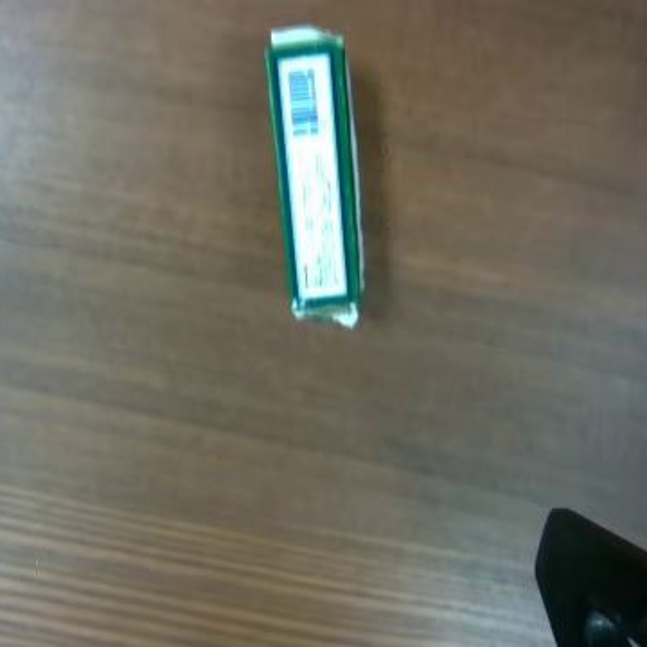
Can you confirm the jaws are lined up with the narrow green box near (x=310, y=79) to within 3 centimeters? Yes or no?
no
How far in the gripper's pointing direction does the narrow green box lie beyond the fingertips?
about 14.1 centimeters
